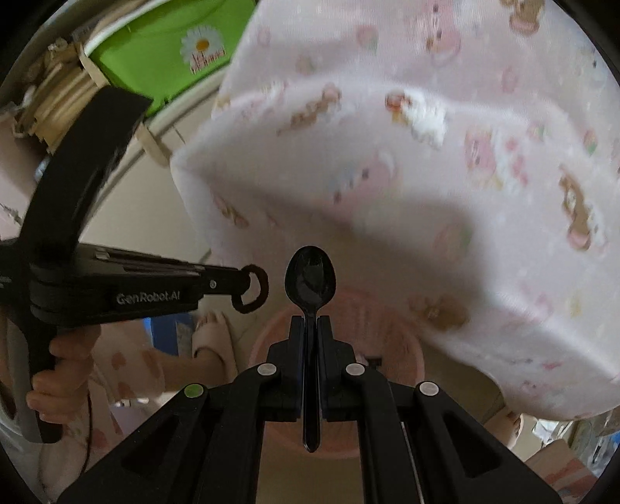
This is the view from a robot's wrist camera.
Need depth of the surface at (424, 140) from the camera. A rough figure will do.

Around 155 millimeters.

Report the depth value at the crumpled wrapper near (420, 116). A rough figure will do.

Around 170 millimeters.

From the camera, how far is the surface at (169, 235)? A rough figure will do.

Around 537 millimeters.

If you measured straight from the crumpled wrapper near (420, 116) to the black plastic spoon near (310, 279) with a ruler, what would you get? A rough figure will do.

Around 176 millimeters.

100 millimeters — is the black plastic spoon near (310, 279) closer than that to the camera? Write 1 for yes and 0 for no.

0

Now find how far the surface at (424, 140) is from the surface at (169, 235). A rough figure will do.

Around 593 millimeters.

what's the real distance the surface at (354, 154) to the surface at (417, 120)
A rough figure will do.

Around 75 millimeters.

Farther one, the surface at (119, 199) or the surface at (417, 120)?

The surface at (119, 199).

